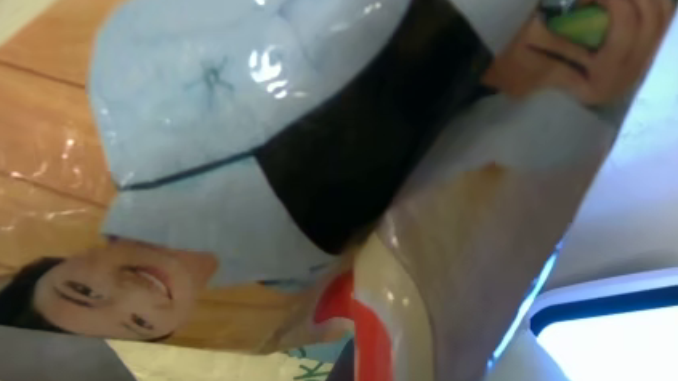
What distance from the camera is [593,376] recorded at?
169mm

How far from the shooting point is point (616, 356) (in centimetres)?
16.6

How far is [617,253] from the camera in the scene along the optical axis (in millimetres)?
224

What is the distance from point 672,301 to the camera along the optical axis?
15.9 centimetres

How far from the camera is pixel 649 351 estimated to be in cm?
16.0

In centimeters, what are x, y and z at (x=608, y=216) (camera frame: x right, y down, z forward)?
(11.5, 1.1, 21.1)

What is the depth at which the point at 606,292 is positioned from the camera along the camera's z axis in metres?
0.177

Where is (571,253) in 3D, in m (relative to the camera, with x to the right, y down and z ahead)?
(0.108, 0.029, 0.233)

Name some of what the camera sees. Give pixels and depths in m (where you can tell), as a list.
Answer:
- white scanner (649, 354): 0.159 m
- packet (281, 130)

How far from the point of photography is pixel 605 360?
0.553 ft

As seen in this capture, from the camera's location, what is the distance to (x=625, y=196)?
201mm
